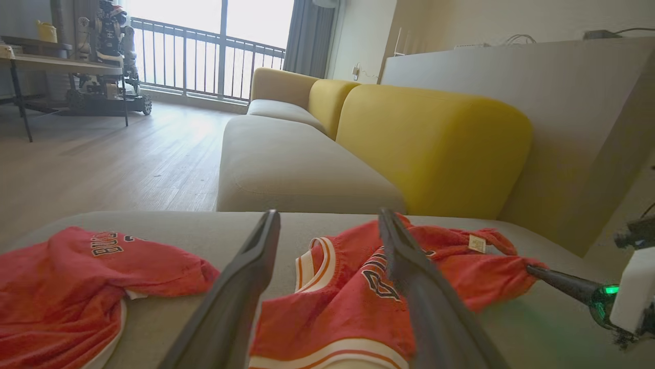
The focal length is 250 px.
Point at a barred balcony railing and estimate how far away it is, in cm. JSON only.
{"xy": [192, 60], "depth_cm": 292.8}
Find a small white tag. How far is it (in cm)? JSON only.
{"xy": [476, 242], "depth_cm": 40.8}
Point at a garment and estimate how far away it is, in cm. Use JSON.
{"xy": [69, 275], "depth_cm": 21.3}
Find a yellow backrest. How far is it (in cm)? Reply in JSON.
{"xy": [442, 140], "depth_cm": 73.8}
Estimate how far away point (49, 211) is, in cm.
86.2
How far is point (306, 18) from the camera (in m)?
2.934
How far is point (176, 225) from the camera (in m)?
0.381
